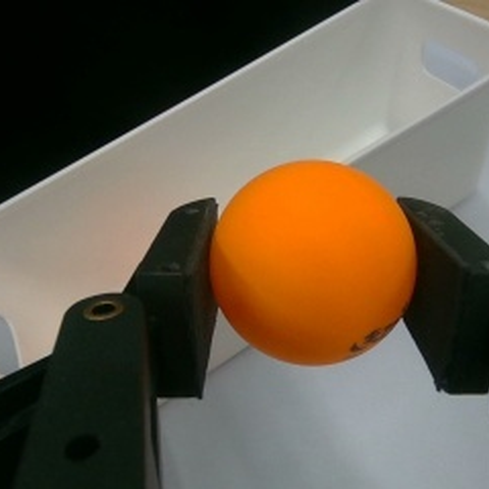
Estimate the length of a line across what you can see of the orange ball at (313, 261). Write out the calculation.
Physical span ≈ 4.2 cm
Endpoints: (221, 308), (405, 216)
Span in the image = √((405 − 221)² + (308 − 216)²) = 206 px
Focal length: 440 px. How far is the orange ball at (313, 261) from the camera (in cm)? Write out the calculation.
Distance from the camera = focal length × physical span ÷ span in the image = 440 × 4.2 ÷ 206 = 9.0 cm
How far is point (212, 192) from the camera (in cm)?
27.7
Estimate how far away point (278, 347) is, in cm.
8.7
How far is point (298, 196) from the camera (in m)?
0.09
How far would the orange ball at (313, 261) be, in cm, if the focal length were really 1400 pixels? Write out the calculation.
Distance from the camera = focal length × physical span ÷ span in the image = 1400 × 4.2 ÷ 206 = 28.5 cm
